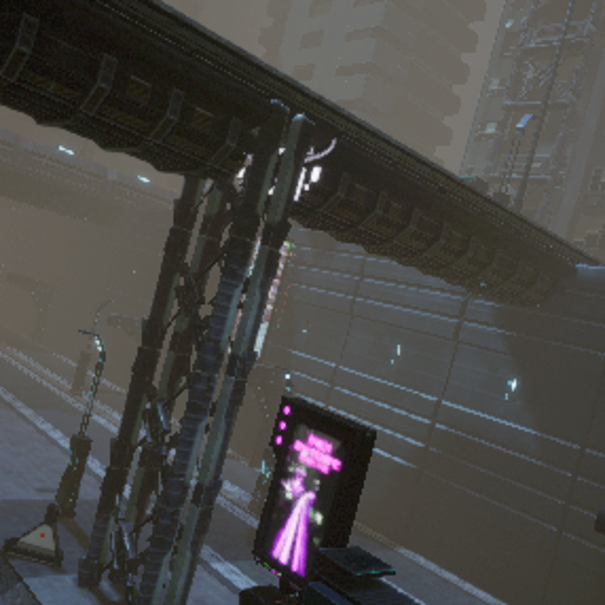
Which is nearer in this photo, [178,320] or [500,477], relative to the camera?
[178,320]

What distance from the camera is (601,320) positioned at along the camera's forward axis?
866 inches

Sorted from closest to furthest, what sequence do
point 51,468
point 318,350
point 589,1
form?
point 51,468 → point 318,350 → point 589,1

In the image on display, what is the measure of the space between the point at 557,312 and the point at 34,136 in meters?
59.2

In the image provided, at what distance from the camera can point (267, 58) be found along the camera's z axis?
65.9 m

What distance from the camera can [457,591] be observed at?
73.7 ft

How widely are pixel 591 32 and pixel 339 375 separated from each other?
80.8ft

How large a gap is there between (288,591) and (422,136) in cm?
5448

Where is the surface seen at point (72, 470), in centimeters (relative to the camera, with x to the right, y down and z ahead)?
(-692, 518, 2091)

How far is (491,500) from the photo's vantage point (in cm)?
2355

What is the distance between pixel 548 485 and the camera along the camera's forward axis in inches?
868

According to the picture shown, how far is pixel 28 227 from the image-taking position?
62.7m

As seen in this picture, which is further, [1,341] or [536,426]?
[1,341]

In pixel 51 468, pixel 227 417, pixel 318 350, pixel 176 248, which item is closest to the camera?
pixel 227 417

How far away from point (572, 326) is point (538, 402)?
9.56 feet

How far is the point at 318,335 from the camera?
32.2m

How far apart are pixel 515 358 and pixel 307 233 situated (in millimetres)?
13434

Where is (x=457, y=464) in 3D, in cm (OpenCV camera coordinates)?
(590, 611, 2482)

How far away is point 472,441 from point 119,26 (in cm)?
1866

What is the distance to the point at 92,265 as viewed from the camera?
171ft

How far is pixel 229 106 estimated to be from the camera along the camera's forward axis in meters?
13.5

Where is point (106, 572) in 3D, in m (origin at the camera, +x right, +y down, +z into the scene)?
(-5.03, 7.06, 17.67)

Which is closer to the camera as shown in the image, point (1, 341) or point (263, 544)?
point (263, 544)
